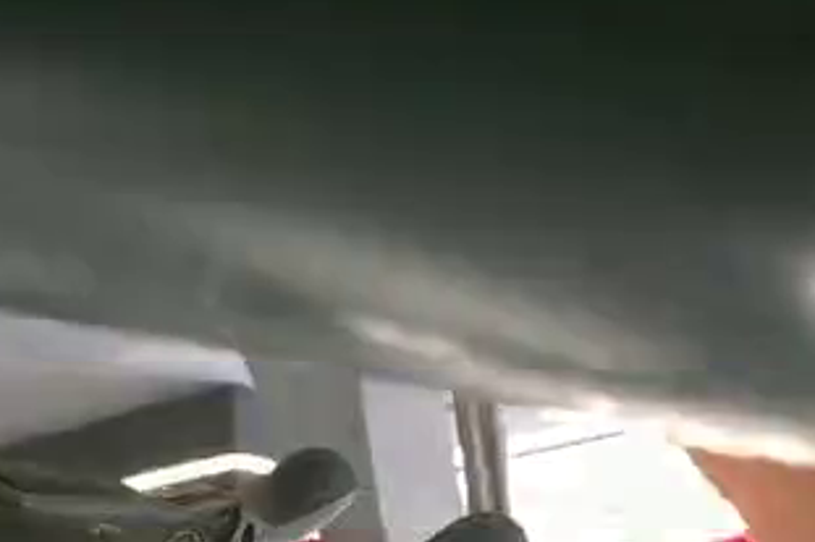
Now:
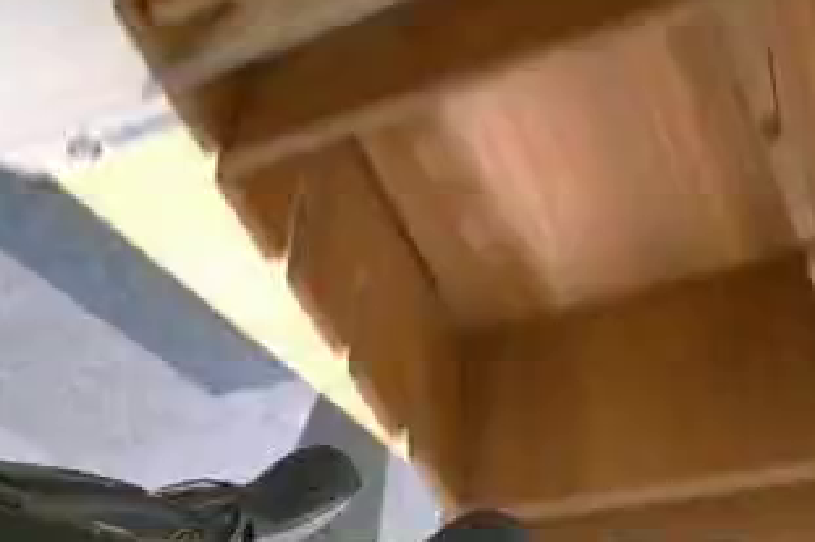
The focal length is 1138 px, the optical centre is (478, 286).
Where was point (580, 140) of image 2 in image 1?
out of view
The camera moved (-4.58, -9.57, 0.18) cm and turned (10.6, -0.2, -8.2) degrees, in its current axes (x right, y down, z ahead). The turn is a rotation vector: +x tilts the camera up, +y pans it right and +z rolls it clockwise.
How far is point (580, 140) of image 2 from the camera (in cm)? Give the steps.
Match in image 1: out of view, so can't triangulate
Estimated depth: about 24.5 cm
